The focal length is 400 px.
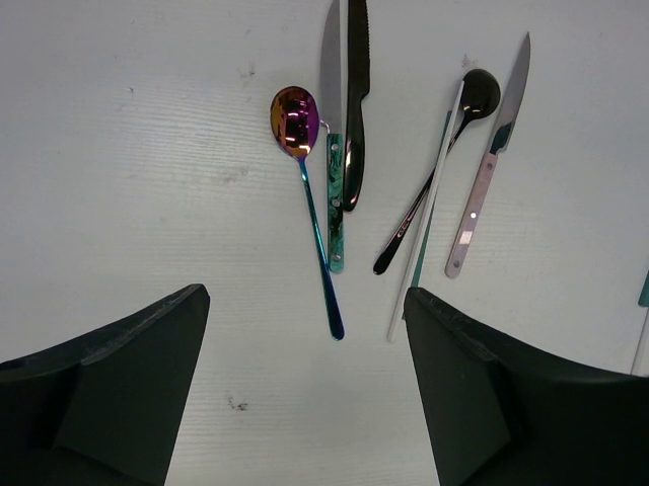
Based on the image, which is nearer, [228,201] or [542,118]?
[228,201]

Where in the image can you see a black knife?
[354, 122]

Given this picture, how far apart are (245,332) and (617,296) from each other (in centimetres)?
34.8

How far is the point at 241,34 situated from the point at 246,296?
21.3cm

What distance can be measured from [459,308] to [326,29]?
0.27 m

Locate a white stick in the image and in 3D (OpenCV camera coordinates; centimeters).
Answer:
(435, 184), at (9.7, -5.5, 33.5)

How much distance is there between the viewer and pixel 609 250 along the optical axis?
0.37 m

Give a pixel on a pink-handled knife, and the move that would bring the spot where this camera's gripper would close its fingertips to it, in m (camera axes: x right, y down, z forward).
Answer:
(486,177), offset (0.152, -0.080, 0.200)

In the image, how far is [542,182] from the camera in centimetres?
36.1

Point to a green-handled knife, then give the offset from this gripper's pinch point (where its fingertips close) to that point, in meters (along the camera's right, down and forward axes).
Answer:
(334, 208), offset (0.017, -0.051, 0.177)

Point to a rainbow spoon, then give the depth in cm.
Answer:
(295, 115), 30.1 cm

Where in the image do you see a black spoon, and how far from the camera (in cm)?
(477,91), 34.0 cm

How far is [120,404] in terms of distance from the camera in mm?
87

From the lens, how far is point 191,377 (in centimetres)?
13.5

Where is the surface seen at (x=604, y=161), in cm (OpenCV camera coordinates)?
(26.9, -8.3, 37.1)

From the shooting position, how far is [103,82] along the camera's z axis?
30.4 centimetres

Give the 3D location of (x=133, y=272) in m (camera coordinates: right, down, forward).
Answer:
(-0.146, 0.018, 0.307)

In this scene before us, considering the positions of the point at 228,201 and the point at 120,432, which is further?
the point at 228,201

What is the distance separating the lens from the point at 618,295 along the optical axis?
1.225 feet

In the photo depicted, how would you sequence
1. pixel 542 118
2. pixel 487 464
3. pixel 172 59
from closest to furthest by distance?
pixel 487 464 → pixel 172 59 → pixel 542 118

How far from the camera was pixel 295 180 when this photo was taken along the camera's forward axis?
0.33 metres

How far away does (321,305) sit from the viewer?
330 mm

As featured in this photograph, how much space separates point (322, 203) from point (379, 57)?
13.6 cm
